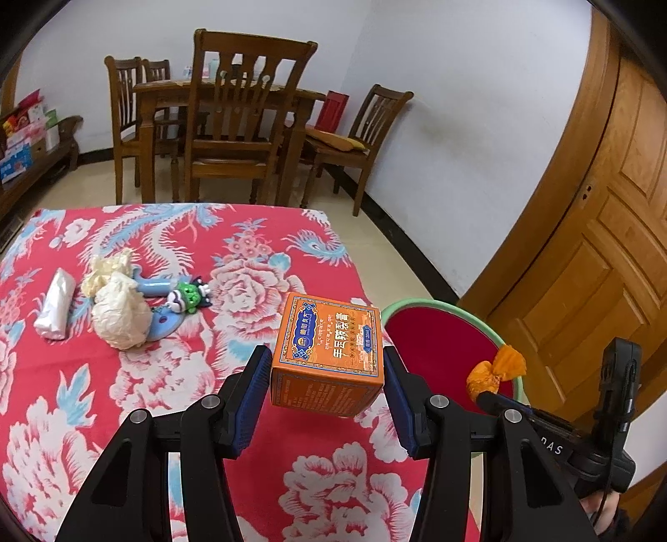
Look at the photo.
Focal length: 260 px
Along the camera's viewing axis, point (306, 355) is 10.2 cm out.
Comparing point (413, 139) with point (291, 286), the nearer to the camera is point (291, 286).
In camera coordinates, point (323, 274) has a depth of 32.3 cm.
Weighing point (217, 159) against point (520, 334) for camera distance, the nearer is point (217, 159).
